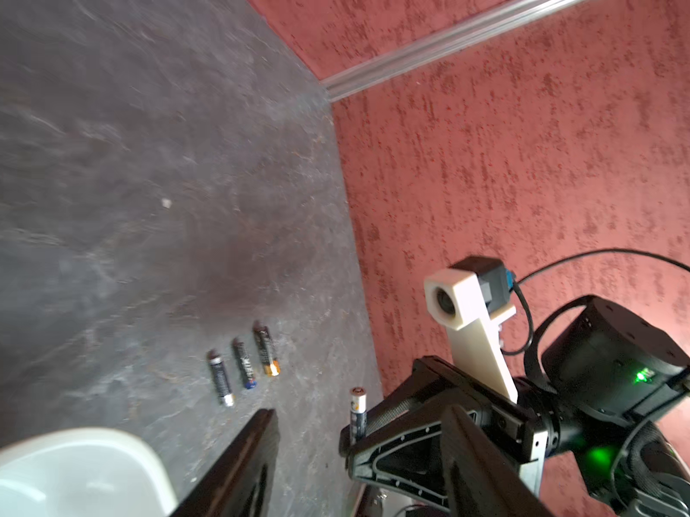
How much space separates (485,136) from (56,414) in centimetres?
71.2

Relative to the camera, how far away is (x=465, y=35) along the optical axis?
585mm

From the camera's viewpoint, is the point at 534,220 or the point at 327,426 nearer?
the point at 327,426

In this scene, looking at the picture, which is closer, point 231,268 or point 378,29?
point 231,268

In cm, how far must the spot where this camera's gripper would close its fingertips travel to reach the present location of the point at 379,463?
9.6

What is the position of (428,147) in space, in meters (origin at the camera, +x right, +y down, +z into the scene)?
(0.191, -0.237, 0.649)

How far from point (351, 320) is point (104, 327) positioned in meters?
0.417

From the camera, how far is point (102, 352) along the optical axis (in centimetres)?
18.7

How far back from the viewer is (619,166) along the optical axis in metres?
0.527

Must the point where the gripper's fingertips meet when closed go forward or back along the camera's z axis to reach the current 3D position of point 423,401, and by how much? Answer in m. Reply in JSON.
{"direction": "forward", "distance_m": 0.102}

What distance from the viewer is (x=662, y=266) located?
0.516 metres

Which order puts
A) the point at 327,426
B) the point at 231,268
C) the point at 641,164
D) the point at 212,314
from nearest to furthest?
the point at 212,314 → the point at 231,268 → the point at 327,426 → the point at 641,164

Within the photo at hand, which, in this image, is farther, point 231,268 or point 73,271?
point 231,268

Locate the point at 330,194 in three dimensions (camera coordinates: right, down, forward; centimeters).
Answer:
(-2.8, -11.8, 57.0)

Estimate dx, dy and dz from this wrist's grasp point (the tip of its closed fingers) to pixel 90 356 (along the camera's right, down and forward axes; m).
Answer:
(-0.155, 0.005, 0.085)

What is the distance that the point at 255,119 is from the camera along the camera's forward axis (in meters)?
0.376

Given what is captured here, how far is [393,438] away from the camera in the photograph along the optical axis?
165 millimetres

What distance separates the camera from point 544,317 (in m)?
0.593

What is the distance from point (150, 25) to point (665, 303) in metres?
0.858

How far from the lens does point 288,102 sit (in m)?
0.472

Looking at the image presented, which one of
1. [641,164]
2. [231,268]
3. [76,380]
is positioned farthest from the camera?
[641,164]

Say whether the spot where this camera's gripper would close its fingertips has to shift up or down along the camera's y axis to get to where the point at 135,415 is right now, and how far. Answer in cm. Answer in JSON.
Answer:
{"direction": "down", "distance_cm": 4.7}

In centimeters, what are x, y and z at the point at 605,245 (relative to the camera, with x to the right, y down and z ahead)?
(51.3, -2.4, 54.5)

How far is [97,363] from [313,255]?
30.5cm

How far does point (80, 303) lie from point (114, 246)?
0.040 metres

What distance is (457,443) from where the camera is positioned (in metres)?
0.079

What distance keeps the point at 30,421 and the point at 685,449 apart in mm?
944
